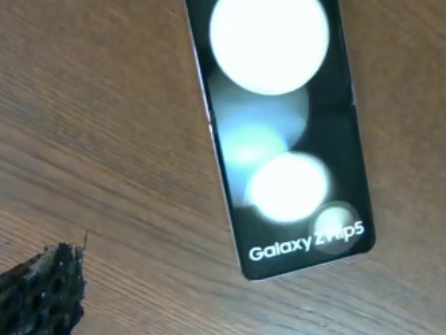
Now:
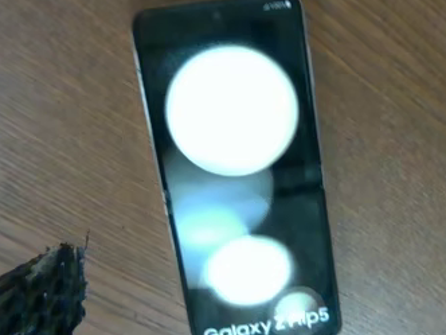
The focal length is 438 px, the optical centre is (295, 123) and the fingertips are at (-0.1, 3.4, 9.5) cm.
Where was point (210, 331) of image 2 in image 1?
[255, 250]
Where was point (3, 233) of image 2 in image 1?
[52, 163]
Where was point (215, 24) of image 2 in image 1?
out of view
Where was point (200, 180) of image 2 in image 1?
[243, 100]
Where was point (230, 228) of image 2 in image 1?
[271, 145]
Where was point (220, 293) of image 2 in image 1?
[264, 211]
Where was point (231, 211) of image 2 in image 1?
[272, 129]
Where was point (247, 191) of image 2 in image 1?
[285, 109]
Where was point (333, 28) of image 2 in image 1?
out of view
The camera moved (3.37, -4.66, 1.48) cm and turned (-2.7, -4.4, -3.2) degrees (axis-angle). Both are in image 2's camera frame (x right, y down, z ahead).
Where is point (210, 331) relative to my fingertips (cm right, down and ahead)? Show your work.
In image 1: (255, 250)
Lens distortion: small
Corrected for the turn = (255, 250) rotated by (2.7, 4.4, 3.2) degrees = (283, 226)
Parallax in y = 226 − 331 = -105 px
Pixels from centre = 226 − 123 = 103 px
Depth = (focal length × move down − pixels from centre × move ahead) ÷ parallax = (438 × (-4.66) − 103 × 1.48) ÷ (-105) = (-2041.08 − 152.44) ÷ (-105) = -2193.52 ÷ (-105) = 20.9 cm
Right of the camera = (x − centre x) × depth ÷ focal length = (210 − 295) × 20.9 ÷ 438 = -4.1 cm
Down from the camera = (y − centre y) × depth ÷ focal length = (331 − 123) × 20.9 ÷ 438 = 9.9 cm
Offset = (right, down, depth) − fingertips = (-4.1, 9.9, 20.9) − (-0.1, 3.4, 9.5) = (-4.0, 6.5, 11.4) cm
Between the fingers? no
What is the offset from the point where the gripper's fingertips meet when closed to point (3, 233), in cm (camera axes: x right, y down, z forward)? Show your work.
In image 1: (52, 163)
Lens distortion: small
Corrected for the turn = (52, 163) rotated by (2.7, 4.4, 3.2) degrees = (94, 129)
Parallax in y = 129 − 233 = -104 px
Pixels from centre = 129 − 123 = 6 px
Depth = (focal length × move down − pixels from centre × move ahead) ÷ parallax = (438 × (-4.66) − 6 × 1.48) ÷ (-104) = (-2041.08 − 8.88) ÷ (-104) = -2049.96 ÷ (-104) = 19.7 cm
Right of the camera ≈ -13.3 cm
Down from the camera ≈ 5.0 cm
Offset = (right, down, depth) − fingertips = (-13.3, 5.0, 19.7) − (-0.1, 3.4, 9.5) = (-13.2, 1.6, 10.2) cm
Between the fingers? no
